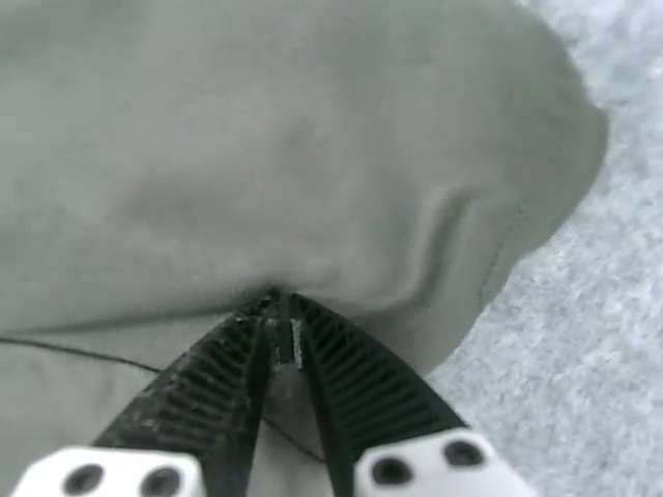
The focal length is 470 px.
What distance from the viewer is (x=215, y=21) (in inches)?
3.95

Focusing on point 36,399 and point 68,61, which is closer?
point 68,61

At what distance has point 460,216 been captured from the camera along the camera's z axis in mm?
116

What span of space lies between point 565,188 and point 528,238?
0.050ft

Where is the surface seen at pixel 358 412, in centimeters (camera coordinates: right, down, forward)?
(0.6, 3.2, 8.9)

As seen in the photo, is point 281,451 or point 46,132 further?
point 281,451

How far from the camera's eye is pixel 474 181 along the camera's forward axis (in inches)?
4.50

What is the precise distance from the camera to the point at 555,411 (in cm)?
14.7

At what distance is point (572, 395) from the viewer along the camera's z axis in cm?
14.6

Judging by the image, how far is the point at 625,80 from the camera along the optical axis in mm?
119

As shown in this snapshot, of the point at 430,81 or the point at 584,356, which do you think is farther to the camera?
the point at 584,356

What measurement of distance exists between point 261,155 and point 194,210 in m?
0.021

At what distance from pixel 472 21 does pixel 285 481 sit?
13.0 cm

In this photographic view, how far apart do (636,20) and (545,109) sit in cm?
3.3

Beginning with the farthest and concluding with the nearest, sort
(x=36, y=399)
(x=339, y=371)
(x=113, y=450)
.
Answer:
(x=36, y=399), (x=339, y=371), (x=113, y=450)

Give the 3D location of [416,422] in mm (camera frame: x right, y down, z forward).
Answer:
(17, 33, 86)

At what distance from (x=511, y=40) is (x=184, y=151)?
79 millimetres

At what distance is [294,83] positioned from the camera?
10.6 centimetres

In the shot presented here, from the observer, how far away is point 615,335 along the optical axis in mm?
142

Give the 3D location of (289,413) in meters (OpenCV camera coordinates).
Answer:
(-0.010, 0.046, 0.127)

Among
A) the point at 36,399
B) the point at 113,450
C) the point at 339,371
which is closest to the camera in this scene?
the point at 113,450

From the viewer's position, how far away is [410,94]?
4.29 inches

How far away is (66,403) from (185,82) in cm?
8.7
